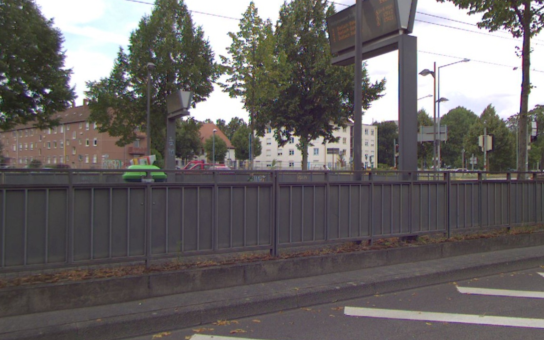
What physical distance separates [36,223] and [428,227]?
16.0 ft

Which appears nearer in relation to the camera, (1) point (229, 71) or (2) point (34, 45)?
(1) point (229, 71)

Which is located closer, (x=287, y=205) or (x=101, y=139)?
(x=287, y=205)

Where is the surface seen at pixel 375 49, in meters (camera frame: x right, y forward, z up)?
(1.59, 7.07, 1.77)

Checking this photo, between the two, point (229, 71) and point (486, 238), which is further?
point (229, 71)

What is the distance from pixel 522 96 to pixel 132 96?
24.3 m

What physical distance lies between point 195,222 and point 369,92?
103 feet

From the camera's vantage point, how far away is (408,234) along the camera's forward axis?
21.2ft

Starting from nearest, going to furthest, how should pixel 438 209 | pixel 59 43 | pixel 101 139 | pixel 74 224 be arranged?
pixel 74 224, pixel 438 209, pixel 59 43, pixel 101 139

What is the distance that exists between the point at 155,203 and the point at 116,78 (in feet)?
82.8

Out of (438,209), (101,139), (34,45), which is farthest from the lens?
(101,139)

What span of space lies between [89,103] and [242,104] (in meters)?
9.43

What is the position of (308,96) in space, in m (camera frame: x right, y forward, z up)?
(2.71, 34.16, 5.19)

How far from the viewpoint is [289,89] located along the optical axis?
32.0 meters

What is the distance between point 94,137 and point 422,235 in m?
81.0

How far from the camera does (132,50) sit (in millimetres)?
25513

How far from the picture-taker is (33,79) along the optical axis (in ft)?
76.5

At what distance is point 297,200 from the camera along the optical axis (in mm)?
5583

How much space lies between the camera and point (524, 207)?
758 cm

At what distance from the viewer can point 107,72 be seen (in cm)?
2723

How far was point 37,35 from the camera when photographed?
23.5m

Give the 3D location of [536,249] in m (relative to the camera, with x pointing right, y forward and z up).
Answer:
(3.91, 6.77, -1.13)

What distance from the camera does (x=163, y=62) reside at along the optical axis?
26.8 m
